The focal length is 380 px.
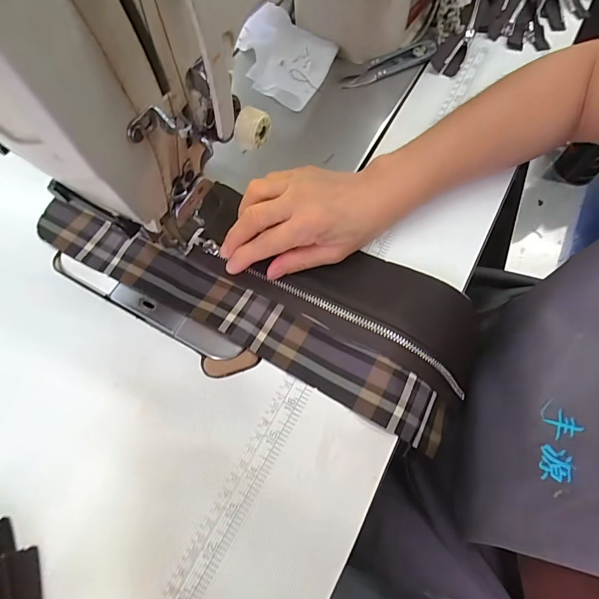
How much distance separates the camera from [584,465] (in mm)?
186

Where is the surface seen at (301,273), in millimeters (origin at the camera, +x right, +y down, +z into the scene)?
(1, -20, 300)

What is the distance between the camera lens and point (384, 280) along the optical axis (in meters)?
0.299

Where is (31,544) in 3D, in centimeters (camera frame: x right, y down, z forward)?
(-16.7, 15.3, 23.5)

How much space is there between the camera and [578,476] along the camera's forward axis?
0.608 feet

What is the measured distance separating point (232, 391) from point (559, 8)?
0.528m

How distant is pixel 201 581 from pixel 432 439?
0.181 metres

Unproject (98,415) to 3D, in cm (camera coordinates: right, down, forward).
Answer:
(-14.0, 8.1, 26.5)

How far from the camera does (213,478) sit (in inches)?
9.88

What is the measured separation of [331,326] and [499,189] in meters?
0.201

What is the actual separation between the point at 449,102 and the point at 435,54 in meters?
0.058

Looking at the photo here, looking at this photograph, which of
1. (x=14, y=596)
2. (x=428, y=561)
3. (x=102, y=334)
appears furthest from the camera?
(x=428, y=561)

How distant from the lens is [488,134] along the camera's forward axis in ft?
1.017

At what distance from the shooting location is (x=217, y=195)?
0.328m

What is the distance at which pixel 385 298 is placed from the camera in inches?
11.45

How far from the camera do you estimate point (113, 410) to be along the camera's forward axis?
266 mm

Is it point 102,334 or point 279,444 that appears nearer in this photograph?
point 279,444

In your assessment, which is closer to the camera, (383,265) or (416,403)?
(416,403)

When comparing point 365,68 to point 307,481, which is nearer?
point 307,481

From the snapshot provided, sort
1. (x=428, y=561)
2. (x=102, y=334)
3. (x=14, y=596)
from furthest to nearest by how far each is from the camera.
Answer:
(x=428, y=561) → (x=102, y=334) → (x=14, y=596)

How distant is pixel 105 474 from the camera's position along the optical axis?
0.825ft

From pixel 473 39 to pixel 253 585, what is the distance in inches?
20.21

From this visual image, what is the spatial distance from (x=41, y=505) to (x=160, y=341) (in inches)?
4.99
